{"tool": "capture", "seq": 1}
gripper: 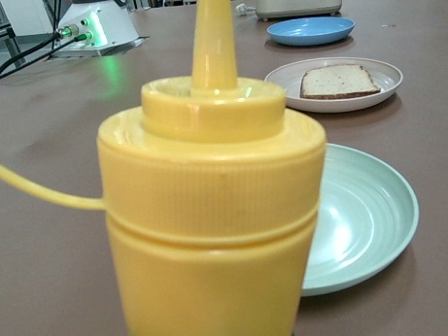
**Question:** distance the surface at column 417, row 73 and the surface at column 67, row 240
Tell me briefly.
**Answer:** Roughly 557 millimeters in a straight line.

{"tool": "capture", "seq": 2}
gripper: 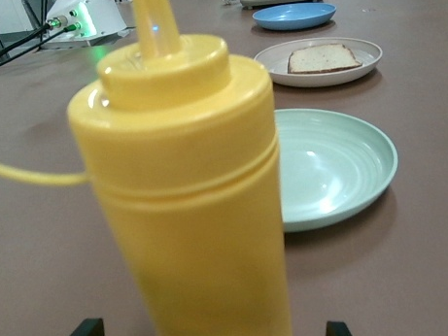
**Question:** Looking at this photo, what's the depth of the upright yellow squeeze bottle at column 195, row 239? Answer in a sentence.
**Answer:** That's 107 millimeters.

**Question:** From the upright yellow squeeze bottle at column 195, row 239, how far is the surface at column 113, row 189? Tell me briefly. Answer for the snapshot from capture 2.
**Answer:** Around 26 millimeters.

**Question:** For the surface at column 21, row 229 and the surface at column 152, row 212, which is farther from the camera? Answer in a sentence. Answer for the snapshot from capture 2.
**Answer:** The surface at column 21, row 229 is farther.

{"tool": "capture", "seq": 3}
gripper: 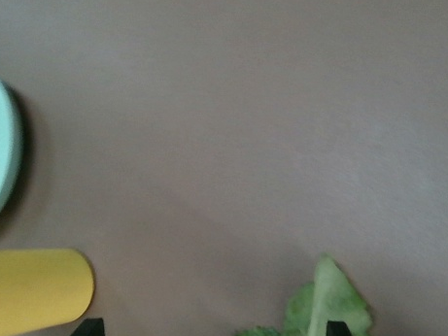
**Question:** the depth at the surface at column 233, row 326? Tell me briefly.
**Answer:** Approximately 264 millimeters.

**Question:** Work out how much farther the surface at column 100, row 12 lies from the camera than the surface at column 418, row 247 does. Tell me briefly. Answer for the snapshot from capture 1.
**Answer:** Something like 711 millimeters.

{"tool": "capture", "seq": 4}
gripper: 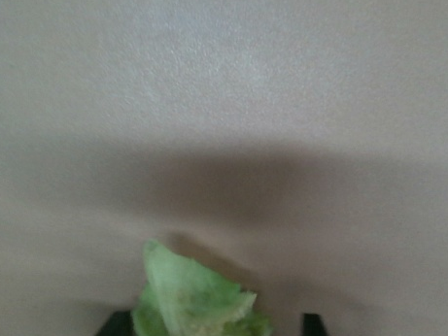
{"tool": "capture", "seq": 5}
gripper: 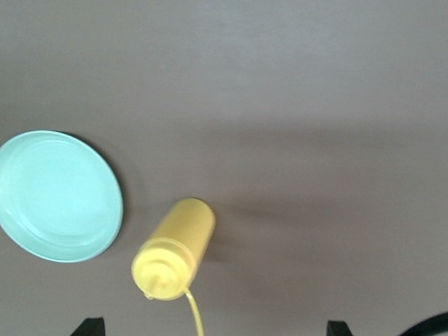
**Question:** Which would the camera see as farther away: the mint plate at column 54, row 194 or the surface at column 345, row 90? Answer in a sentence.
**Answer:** The mint plate at column 54, row 194 lies farther out.

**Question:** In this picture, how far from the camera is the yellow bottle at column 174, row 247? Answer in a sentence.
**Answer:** The depth is 397 millimeters.

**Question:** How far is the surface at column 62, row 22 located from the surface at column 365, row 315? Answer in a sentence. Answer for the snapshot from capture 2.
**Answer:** It's about 1050 millimeters.

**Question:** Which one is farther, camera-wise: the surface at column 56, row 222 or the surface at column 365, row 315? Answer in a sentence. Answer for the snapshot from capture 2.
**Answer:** The surface at column 56, row 222 is more distant.

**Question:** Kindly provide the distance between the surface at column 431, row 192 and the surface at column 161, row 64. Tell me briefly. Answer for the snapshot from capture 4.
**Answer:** Around 126 millimeters.

